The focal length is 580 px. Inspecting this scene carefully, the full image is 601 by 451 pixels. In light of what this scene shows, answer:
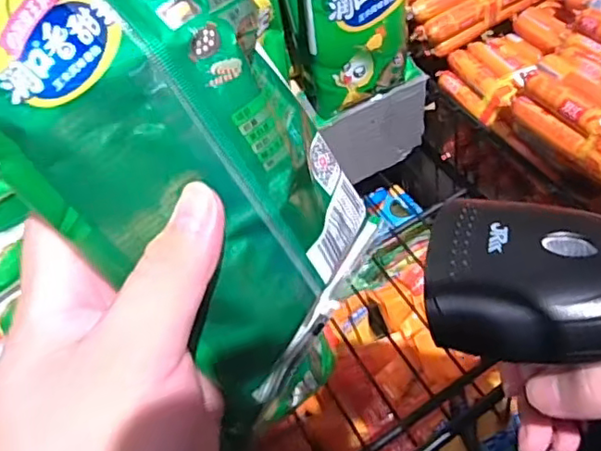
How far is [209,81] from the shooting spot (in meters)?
0.19

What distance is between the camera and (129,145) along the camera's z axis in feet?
0.62

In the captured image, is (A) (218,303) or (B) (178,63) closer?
(B) (178,63)

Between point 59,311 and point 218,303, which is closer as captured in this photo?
point 59,311

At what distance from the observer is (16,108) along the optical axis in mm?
168

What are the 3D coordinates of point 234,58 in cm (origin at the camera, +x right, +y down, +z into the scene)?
(-2.0, -5.6, 19.4)

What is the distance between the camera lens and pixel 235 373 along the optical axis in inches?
9.56

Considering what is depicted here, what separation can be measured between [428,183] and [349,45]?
0.24 m

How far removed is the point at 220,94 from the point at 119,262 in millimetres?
63

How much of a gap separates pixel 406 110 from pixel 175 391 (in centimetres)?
40.5

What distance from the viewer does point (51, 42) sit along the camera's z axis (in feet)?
0.56

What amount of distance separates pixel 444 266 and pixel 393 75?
0.32 meters

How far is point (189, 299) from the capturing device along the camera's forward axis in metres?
0.19

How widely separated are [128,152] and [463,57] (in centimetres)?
38.4

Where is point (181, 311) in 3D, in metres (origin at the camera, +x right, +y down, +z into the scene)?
(-0.033, 0.024, 0.188)

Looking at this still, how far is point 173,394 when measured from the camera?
183 millimetres

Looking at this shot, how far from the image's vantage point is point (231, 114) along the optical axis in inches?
7.87

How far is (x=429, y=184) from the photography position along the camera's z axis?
2.088ft

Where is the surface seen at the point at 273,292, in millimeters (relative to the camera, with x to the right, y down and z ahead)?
(-8, 24, 232)

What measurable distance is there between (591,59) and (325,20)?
0.20 meters
